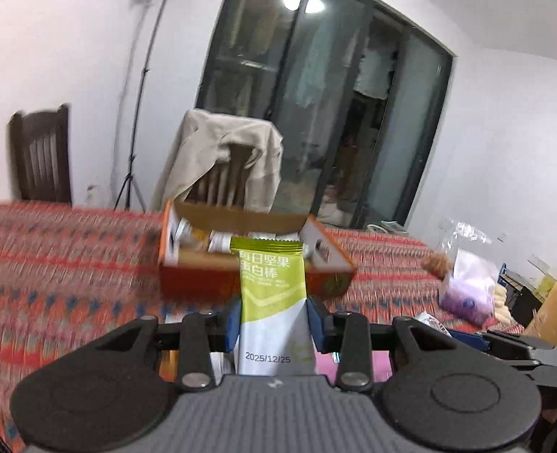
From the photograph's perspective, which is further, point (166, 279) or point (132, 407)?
point (166, 279)

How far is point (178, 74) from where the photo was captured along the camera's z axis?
147.3 centimetres

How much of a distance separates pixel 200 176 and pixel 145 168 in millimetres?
685

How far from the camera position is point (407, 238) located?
0.881m

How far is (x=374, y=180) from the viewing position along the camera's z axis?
2.492 metres

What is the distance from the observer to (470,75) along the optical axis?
2024 mm

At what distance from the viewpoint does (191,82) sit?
5.101 feet

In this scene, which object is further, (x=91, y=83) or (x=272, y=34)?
(x=272, y=34)

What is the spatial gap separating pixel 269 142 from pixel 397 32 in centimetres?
195.7

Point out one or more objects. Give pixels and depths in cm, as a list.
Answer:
- counter (60,246): 38.1 cm
- orange cardboard box (191,279): 36.1 cm
- slim green-and-white snack bar wrapper (273,304): 13.8 cm

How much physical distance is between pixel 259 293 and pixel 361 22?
2.492 metres

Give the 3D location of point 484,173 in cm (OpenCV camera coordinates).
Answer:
(202.8, -54.1, 207.9)

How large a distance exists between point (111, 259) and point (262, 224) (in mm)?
330

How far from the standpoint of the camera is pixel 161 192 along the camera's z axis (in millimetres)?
1212

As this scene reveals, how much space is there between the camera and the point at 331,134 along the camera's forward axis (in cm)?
214.9

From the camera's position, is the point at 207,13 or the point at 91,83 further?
the point at 207,13

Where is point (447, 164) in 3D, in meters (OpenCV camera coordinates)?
(1.755, -0.655, 2.382)

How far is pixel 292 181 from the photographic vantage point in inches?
89.74
